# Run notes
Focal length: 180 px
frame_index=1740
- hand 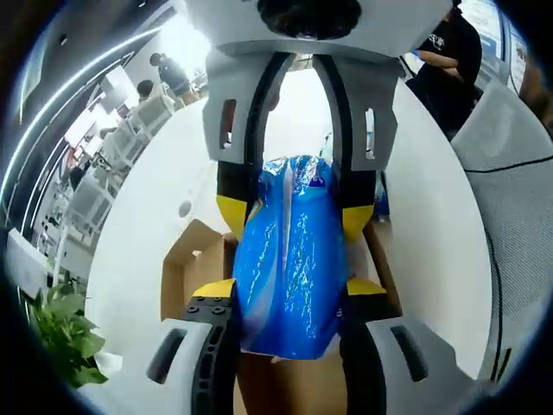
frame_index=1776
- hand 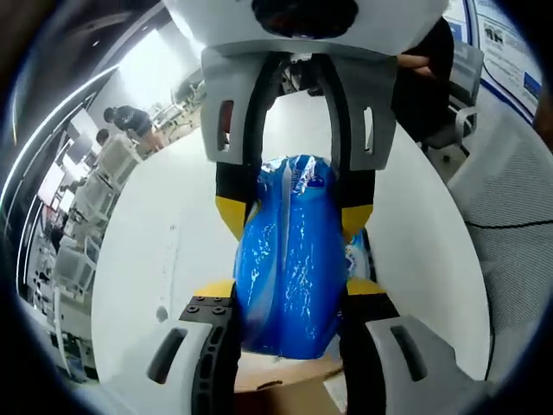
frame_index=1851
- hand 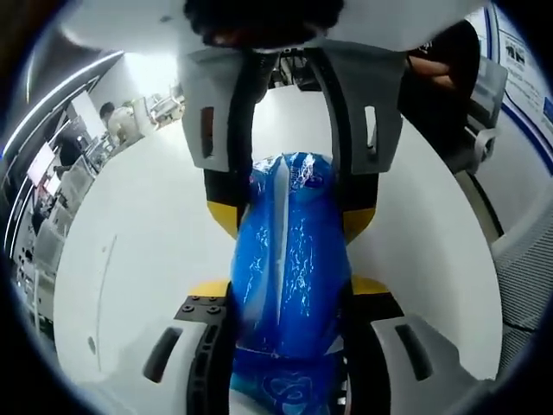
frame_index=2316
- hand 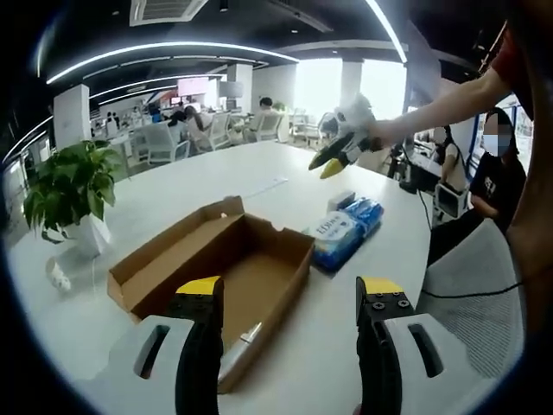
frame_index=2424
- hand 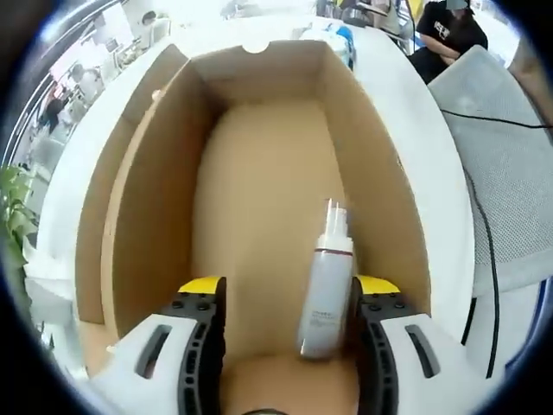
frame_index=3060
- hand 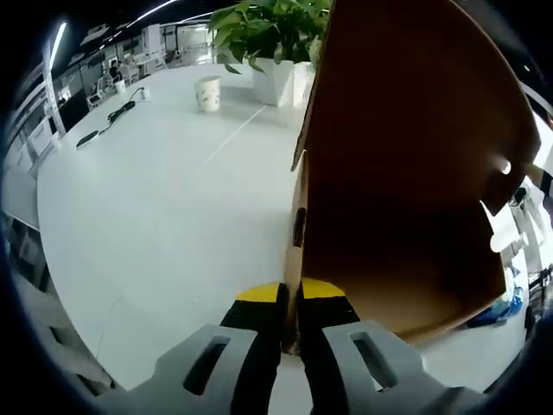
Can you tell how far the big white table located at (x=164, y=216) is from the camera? Its depth is about 0.200 meters.
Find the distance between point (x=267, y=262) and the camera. It's about 0.182 meters away.
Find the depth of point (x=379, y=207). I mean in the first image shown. About 0.214 meters from the camera.
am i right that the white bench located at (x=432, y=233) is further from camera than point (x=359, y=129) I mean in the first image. yes
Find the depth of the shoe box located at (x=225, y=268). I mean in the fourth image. Its depth is about 0.330 meters.
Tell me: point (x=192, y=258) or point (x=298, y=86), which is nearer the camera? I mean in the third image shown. point (x=192, y=258)
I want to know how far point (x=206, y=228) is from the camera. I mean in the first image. Its depth is about 0.188 meters.
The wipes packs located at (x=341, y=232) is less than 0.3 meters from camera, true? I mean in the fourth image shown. no
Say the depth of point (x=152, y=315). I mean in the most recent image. It's roughly 0.124 meters from the lens.
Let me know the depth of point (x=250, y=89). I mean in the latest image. Roughly 0.498 meters.
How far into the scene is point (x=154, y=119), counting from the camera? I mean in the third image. 2.788 meters.
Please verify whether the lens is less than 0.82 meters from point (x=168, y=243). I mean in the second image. yes
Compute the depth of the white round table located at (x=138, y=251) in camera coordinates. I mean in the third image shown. That's 0.198 meters.
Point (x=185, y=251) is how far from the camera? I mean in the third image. I'd estimate 0.185 meters.
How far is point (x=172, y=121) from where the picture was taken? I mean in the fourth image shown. 2.042 meters from the camera.
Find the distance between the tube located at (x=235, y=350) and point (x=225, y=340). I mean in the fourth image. I get 0.039 meters.
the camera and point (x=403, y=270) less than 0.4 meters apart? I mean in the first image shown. yes
